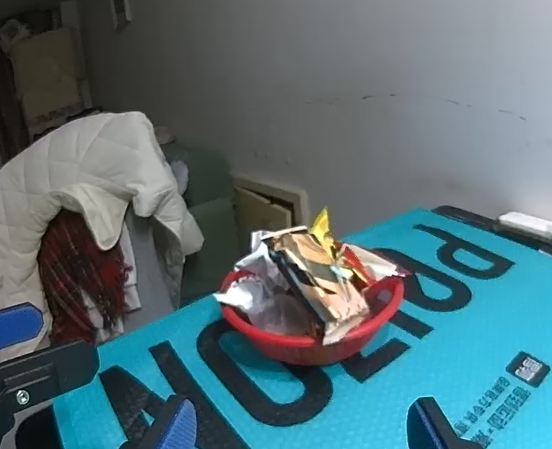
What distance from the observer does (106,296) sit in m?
0.80

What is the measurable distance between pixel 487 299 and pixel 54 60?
318.1 centimetres

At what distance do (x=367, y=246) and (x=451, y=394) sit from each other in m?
0.28

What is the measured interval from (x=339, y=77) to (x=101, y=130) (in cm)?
52.9

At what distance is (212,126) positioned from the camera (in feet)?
4.60

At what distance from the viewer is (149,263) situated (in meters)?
0.82

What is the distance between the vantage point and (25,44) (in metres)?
2.33

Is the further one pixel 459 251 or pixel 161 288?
pixel 161 288

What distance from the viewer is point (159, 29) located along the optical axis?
4.995 ft

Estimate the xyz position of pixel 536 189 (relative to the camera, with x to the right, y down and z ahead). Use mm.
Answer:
(422, -76, 549)

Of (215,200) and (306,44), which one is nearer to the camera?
(306,44)

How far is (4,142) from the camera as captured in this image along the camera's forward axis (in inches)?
107.23

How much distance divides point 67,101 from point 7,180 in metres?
2.27

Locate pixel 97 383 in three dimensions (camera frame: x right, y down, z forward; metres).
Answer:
(-0.184, 0.152, 0.347)

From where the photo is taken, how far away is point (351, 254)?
14.35 inches

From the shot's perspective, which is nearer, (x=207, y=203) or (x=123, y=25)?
(x=207, y=203)

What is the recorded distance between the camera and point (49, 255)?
800 mm

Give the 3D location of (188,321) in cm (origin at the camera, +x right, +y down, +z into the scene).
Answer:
(-10.0, 10.7, 42.9)

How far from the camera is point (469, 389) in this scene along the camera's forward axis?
294 mm

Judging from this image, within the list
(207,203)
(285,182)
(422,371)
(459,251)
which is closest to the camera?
(422,371)

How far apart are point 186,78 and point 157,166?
839 mm

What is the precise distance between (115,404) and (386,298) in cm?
27.5

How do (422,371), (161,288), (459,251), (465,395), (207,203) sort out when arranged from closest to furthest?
1. (465,395)
2. (422,371)
3. (459,251)
4. (161,288)
5. (207,203)
